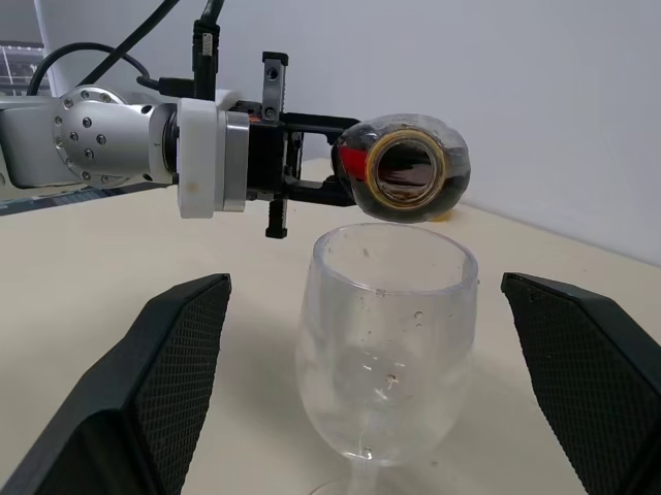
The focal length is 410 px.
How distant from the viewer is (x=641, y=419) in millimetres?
60

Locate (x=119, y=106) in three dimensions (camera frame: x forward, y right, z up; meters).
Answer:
(0.227, -0.115, 0.079)

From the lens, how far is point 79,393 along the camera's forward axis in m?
0.059

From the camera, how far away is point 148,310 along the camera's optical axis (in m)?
0.074

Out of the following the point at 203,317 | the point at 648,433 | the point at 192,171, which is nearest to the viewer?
the point at 648,433

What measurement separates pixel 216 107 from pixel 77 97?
94mm

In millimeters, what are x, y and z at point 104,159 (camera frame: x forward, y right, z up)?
(230, -125, 50)

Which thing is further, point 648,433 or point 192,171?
point 192,171

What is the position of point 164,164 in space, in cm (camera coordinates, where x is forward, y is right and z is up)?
(23.0, -9.0, 4.7)

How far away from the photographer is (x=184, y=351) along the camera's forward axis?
73mm

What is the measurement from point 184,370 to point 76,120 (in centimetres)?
21.1

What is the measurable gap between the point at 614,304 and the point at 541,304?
0.045 feet

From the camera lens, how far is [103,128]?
22.5 cm

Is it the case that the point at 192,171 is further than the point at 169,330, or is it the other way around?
the point at 192,171

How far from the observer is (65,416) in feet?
0.184

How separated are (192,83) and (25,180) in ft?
0.381

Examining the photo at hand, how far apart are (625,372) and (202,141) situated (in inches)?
7.22

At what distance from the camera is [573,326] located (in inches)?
2.96

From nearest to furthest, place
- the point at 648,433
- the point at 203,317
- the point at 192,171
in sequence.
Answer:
the point at 648,433 → the point at 203,317 → the point at 192,171

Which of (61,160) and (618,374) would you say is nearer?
(618,374)

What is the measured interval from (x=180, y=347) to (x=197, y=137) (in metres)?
0.146

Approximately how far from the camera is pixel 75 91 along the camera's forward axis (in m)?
0.231

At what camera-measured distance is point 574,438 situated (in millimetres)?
74
